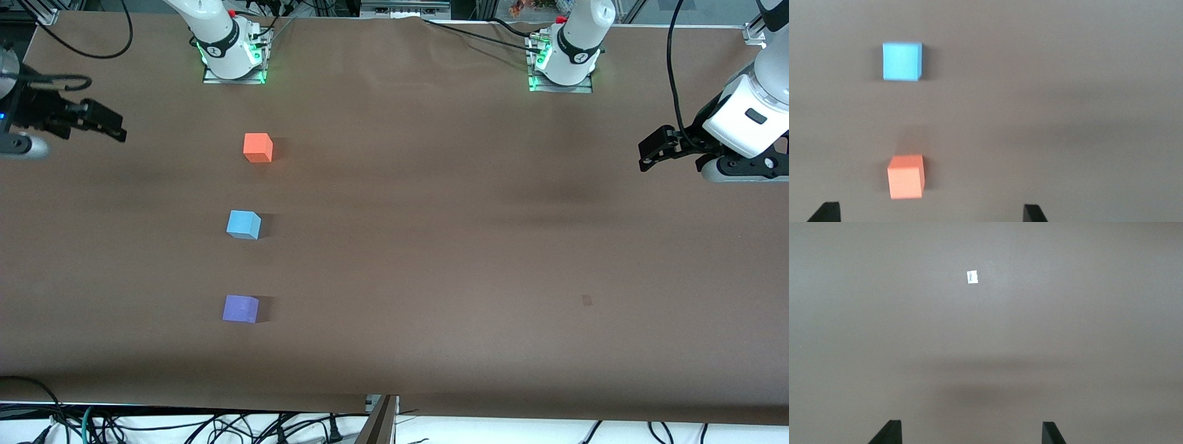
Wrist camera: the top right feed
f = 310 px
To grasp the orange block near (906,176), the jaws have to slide left.
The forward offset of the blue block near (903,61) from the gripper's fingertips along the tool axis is fifteen inches.
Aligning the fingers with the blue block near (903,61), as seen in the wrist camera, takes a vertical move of three inches up.
